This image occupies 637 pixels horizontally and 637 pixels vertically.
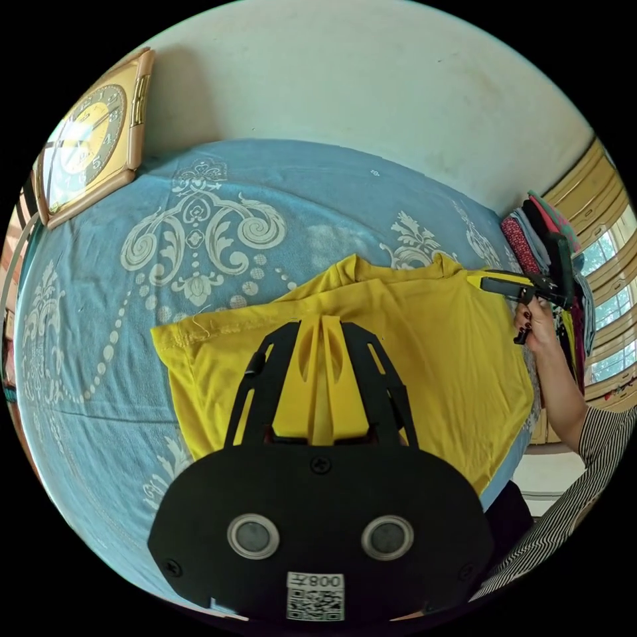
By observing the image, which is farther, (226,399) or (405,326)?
(405,326)

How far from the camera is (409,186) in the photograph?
0.468m

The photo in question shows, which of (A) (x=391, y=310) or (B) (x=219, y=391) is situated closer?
(B) (x=219, y=391)

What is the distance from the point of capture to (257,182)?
307 millimetres

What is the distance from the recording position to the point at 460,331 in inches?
12.63

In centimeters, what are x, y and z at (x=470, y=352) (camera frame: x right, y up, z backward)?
(31.7, -6.2, -31.5)

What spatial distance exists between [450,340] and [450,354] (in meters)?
0.029

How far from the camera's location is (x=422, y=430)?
0.223 m

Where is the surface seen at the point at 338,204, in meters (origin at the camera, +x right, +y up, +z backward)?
(0.037, 0.247, -0.341)

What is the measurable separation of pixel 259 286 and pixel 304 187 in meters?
0.256

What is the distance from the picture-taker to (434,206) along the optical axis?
481mm

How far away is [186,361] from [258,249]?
187 mm

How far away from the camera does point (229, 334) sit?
7.44 inches

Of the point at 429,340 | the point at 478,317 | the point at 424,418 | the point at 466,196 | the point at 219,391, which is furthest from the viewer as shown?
the point at 466,196

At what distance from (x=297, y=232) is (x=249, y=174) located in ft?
0.664

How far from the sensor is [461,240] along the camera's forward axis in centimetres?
46.8

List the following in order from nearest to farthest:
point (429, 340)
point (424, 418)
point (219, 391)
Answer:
point (219, 391), point (424, 418), point (429, 340)

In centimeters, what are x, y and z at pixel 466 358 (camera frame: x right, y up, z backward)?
(29.5, -7.2, -30.6)

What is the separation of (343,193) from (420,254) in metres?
0.220

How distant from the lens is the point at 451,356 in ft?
0.969

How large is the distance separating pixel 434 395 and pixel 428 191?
0.681m

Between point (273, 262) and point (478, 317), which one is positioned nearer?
point (273, 262)

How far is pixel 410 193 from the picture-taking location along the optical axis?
0.454 meters
